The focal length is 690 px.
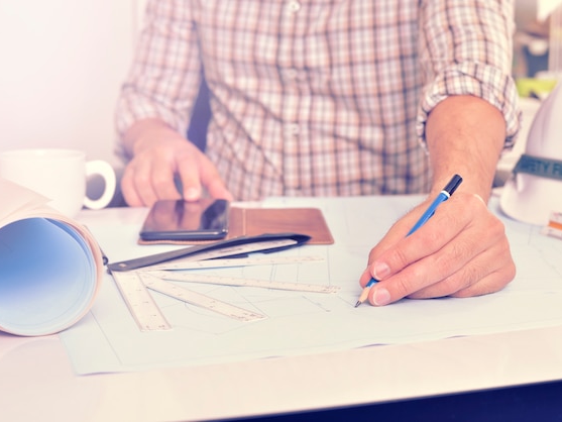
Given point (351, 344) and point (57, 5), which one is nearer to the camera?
point (351, 344)

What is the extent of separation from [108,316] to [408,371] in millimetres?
243

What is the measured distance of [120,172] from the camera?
114 cm

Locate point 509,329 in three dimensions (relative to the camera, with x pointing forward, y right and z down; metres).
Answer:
(0.53, 0.17, 0.09)

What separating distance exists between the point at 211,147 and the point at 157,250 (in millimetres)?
686

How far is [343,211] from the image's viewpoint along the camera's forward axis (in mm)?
944

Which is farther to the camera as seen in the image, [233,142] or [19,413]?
[233,142]

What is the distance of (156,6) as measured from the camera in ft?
4.51

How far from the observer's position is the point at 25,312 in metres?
0.53

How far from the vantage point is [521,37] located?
7.54ft

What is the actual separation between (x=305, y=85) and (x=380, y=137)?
0.17 metres

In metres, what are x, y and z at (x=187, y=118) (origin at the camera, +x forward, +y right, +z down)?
(1.44, -0.19, -0.19)

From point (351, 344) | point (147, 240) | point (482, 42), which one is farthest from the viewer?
point (482, 42)

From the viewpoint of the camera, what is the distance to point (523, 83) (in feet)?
7.04

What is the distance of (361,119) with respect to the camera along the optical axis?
127 cm

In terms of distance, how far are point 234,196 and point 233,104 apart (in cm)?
19

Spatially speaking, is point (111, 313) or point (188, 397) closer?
point (188, 397)

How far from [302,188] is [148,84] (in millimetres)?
374

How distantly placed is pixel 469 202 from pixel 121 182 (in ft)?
1.98

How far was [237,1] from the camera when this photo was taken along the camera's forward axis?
50.4 inches

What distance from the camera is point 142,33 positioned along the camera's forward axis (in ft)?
4.64

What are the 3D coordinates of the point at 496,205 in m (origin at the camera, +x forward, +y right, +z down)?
(0.96, 0.30, -0.01)

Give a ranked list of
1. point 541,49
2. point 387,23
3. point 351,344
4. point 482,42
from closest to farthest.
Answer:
point 351,344, point 482,42, point 387,23, point 541,49
